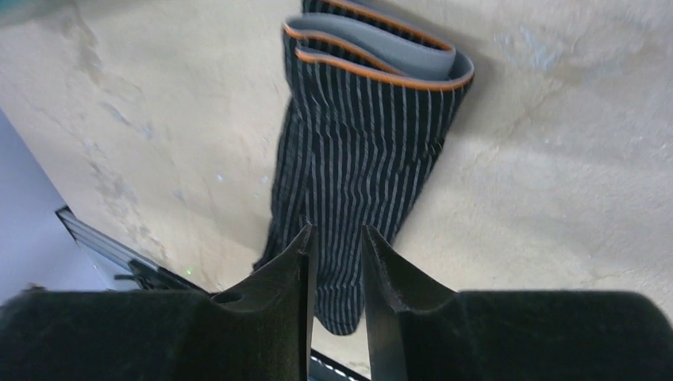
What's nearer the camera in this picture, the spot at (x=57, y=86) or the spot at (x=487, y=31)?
spot at (x=487, y=31)
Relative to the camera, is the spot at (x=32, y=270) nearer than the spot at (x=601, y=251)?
No
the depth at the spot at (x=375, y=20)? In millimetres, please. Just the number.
147
